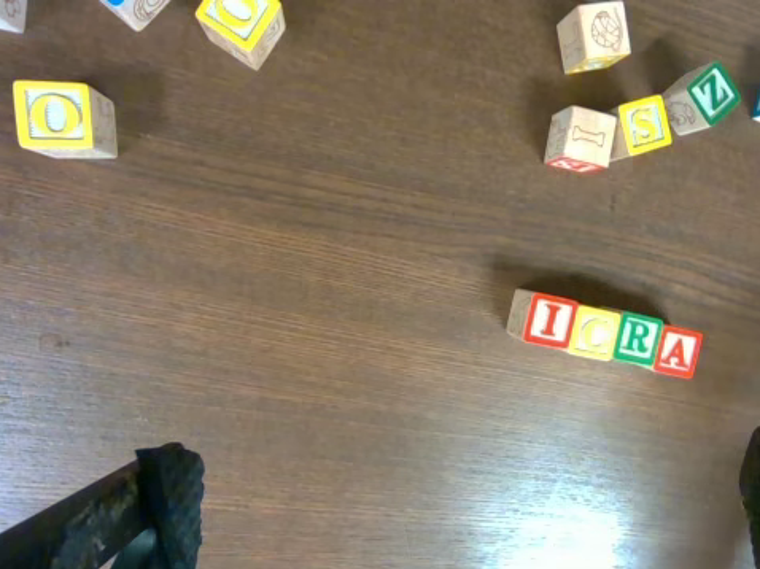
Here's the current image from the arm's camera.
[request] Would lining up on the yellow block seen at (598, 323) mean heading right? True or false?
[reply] true
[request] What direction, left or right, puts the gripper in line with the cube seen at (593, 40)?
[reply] The answer is right.
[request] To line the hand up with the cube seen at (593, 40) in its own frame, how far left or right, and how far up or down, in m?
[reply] In gripper coordinates, pointing the fingers straight at the cube seen at (593, 40) calls for a shift of 0.080 m to the right and 0.070 m up.
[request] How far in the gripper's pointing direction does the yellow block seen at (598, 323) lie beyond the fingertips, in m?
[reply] Roughly 0.201 m ahead of the tips.
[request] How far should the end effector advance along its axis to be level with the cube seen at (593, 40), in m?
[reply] Estimated 0.260 m.
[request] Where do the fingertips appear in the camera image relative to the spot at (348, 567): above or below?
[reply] In the camera image, the fingertips are above the spot at (348, 567).
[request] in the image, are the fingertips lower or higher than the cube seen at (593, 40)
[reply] The fingertips are lower in the image.
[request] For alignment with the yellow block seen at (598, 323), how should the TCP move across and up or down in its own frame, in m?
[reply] Shift 0.087 m to the right and 0.085 m down.
